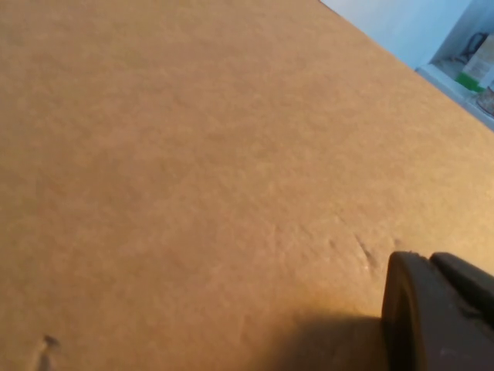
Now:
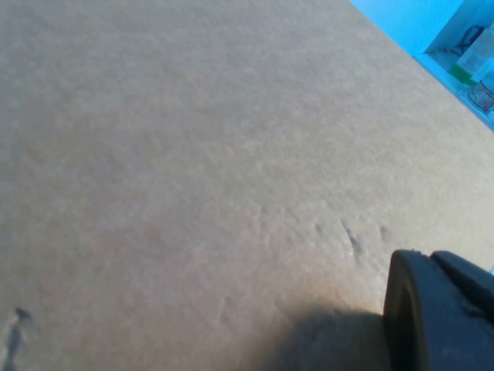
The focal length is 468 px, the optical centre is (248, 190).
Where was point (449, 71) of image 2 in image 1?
[456, 79]
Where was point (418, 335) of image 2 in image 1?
on the gripper
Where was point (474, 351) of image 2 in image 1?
on the gripper
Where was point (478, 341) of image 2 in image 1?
on the gripper
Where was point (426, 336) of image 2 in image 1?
on the gripper
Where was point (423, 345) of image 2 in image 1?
on the gripper
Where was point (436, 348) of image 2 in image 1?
on the gripper
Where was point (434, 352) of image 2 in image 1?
on the gripper
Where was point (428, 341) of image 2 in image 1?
on the gripper
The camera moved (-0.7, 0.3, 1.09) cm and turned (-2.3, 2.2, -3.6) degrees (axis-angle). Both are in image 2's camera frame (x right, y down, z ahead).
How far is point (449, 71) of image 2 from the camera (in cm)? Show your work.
Same point in image 1: (456, 79)
Lens distortion: small
With the camera's turn undone = (456, 79) rotated by (2.3, -2.2, 3.6) degrees = (444, 74)
Disparity in x = 444 - 449 = -5 px, too small to triangulate
Depth: about 99.2 cm
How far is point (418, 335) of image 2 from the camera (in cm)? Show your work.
Same point in image 1: it moves with the camera, so can't triangulate
Depth: about 8.3 cm
